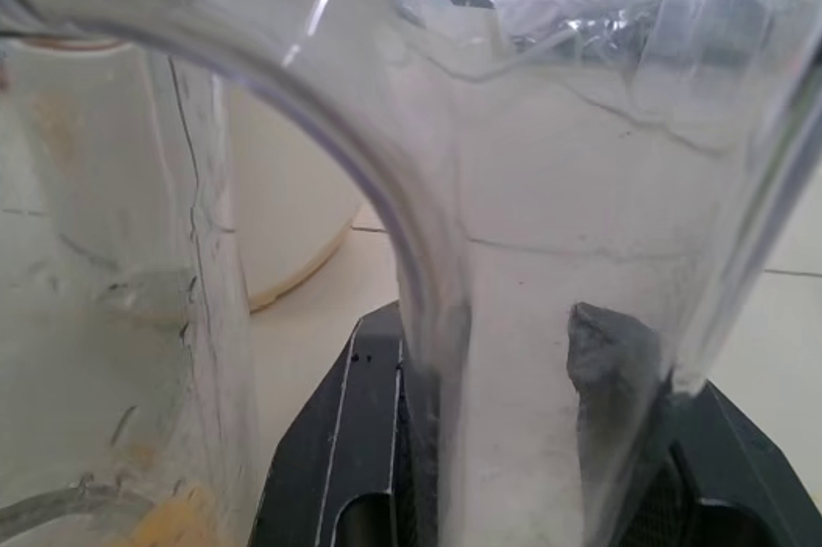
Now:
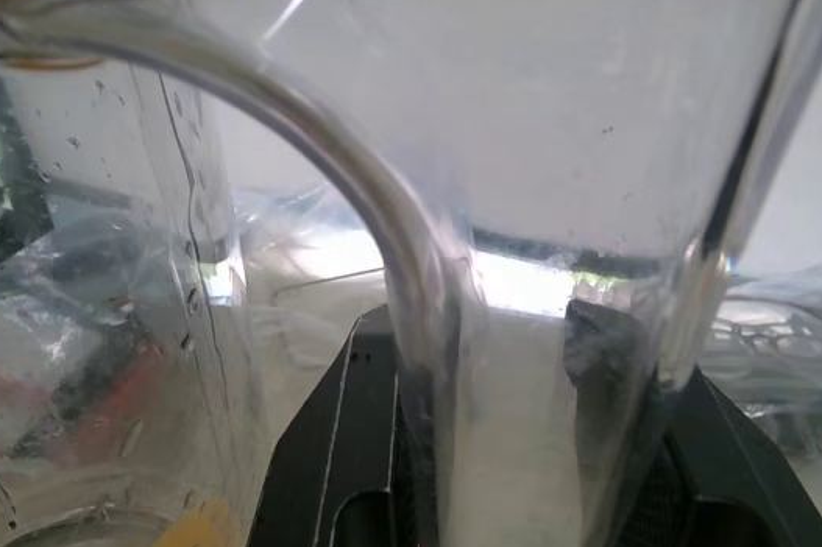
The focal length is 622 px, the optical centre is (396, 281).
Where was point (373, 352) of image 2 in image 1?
on the gripper
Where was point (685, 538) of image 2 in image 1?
on the gripper
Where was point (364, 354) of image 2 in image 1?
on the gripper
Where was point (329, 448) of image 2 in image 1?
on the gripper
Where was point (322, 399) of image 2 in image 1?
on the gripper
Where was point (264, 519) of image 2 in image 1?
on the gripper
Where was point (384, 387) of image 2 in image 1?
on the gripper
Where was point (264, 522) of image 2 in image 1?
on the gripper
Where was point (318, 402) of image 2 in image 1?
on the gripper
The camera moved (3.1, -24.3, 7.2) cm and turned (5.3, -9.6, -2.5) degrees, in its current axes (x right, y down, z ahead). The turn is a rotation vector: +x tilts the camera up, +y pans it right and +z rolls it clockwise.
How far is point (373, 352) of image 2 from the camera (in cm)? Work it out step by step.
In image 1: it moves with the camera, so can't triangulate
Estimated depth ≈ 7.1 cm
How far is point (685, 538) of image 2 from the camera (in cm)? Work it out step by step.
In image 1: it moves with the camera, so can't triangulate
Estimated depth ≈ 6.0 cm
